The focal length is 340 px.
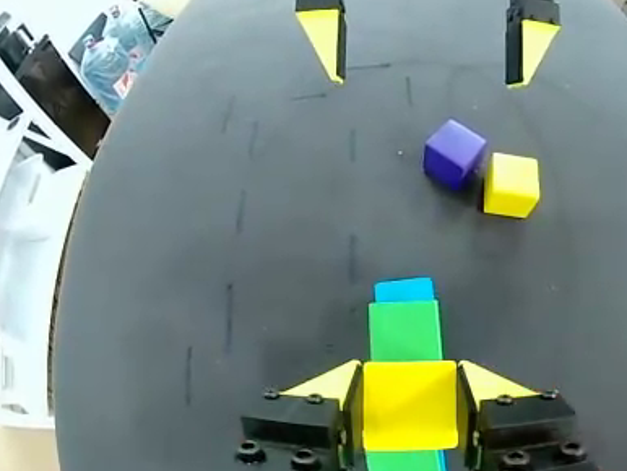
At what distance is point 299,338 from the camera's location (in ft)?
0.675

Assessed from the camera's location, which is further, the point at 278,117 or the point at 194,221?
the point at 278,117

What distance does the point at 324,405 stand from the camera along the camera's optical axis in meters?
0.078

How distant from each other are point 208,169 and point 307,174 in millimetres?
90

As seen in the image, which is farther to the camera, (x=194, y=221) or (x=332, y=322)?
(x=194, y=221)

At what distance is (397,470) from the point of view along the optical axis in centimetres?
11.4

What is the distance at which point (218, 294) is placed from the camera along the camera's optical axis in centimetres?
23.1

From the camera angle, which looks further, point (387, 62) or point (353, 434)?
point (387, 62)

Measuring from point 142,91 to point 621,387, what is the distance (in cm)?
54.5

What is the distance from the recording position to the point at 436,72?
0.872 feet

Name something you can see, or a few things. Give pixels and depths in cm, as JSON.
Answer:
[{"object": "green cubes", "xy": [405, 328], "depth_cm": 13.7}]

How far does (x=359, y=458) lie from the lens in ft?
0.553

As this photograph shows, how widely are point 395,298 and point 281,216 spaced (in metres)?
0.106

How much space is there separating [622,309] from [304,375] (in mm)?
216

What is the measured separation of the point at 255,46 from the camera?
339mm

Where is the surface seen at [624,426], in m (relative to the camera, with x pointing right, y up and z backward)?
(0.187, -0.129, -0.124)

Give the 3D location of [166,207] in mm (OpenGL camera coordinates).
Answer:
(-128, 23, -274)

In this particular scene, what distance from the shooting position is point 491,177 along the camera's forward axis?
0.613ft
